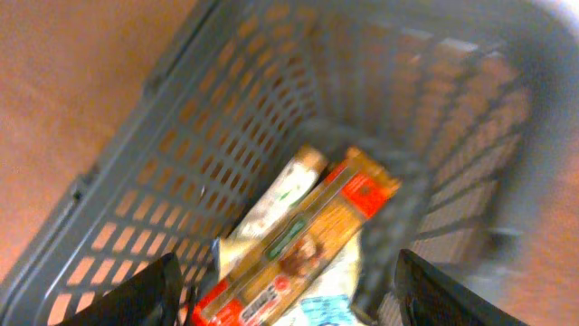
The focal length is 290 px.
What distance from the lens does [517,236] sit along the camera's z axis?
17.5 centimetres

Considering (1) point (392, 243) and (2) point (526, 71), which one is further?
(1) point (392, 243)

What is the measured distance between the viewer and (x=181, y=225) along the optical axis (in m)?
0.339

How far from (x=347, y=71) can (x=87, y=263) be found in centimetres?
32.0

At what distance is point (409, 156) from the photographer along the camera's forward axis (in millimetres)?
409

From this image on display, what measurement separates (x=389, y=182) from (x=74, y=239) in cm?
35.3

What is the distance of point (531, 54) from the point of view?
193mm

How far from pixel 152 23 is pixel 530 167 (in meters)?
0.360

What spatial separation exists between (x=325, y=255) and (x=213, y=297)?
0.150m

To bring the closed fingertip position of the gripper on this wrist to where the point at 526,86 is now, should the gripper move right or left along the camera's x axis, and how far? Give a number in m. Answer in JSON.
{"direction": "right", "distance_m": 0.162}

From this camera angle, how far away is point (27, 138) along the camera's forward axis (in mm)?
270

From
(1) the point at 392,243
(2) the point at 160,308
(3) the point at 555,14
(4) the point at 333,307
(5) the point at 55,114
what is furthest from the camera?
(1) the point at 392,243

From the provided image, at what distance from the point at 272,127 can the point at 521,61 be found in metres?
0.278

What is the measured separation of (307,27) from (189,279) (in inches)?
13.54

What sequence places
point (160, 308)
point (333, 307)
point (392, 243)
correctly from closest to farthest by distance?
1. point (160, 308)
2. point (333, 307)
3. point (392, 243)

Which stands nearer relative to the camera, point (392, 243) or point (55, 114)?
point (55, 114)

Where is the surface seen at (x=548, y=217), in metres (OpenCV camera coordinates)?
(0.342, 0.072, 0.385)

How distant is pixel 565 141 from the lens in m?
0.176

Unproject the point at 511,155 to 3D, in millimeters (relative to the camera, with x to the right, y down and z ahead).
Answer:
(151, -6, 198)

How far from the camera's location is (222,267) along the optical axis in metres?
0.393

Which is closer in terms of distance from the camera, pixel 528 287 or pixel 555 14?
pixel 555 14

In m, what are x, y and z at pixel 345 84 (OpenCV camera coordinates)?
(0.065, -0.094, 0.350)

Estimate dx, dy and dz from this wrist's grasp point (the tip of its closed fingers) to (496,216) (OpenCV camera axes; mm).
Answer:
(131, 0, 89)

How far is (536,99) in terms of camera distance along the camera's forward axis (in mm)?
190

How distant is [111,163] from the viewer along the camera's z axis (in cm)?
24.4

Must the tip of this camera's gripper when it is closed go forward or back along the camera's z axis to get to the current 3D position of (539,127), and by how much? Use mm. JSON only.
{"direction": "forward", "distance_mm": 85}

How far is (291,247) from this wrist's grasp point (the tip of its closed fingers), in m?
0.287
